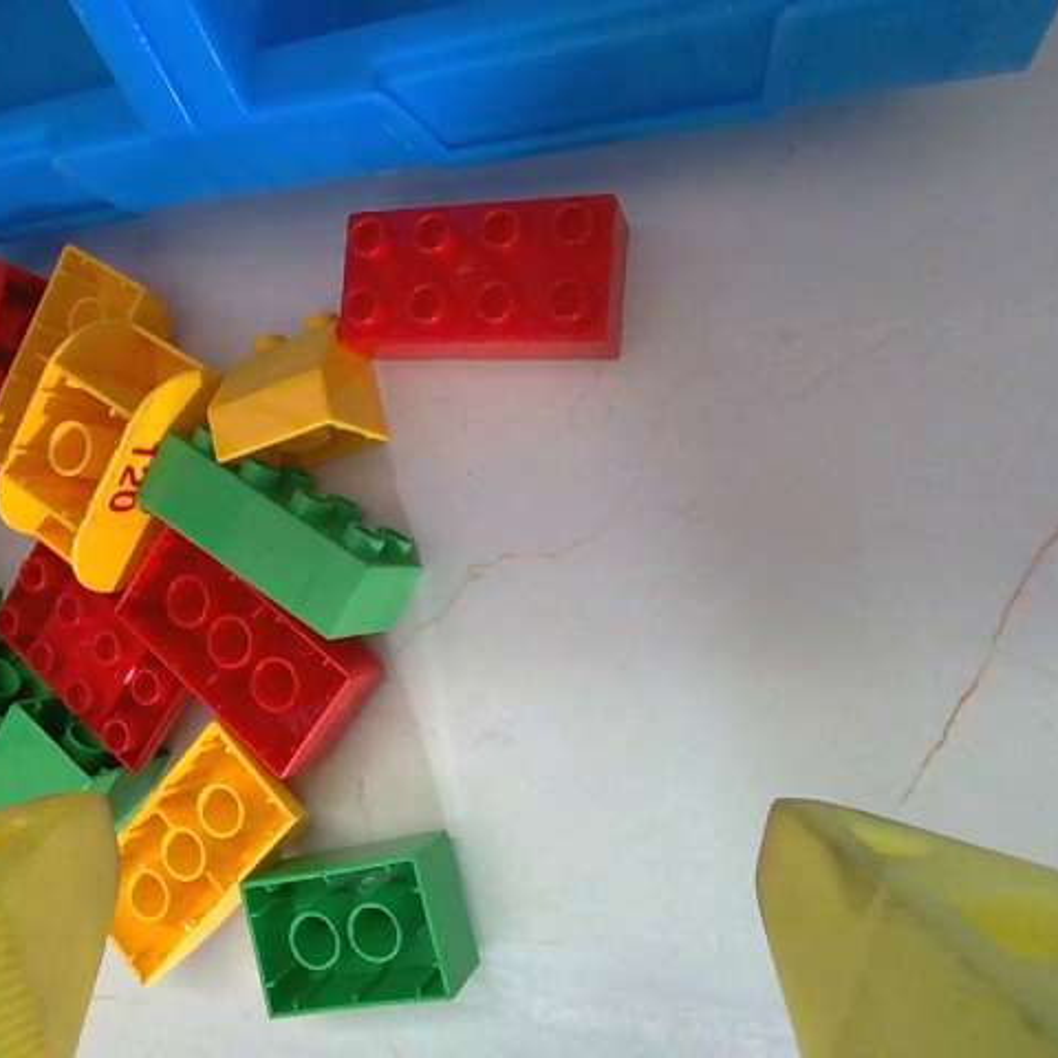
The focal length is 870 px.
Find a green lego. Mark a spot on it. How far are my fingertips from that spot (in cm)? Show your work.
Where the fingertips would meet: at (440, 838), depth ≈ 9.4 cm
Green lego: at (355, 926), depth ≈ 19.5 cm
Forward = object depth − fingertip depth = 19.5 − 9.4 = 10.1 cm
Right of the fingertips ≈ -1.8 cm
Down from the fingertips ≈ 5.6 cm
Total distance = √(forward² + right² + down²) = √(10.1² + (-1.8)² + 5.6²) = 11.7 cm
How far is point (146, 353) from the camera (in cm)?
22.7
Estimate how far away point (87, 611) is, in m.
0.23
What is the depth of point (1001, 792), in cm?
16.7
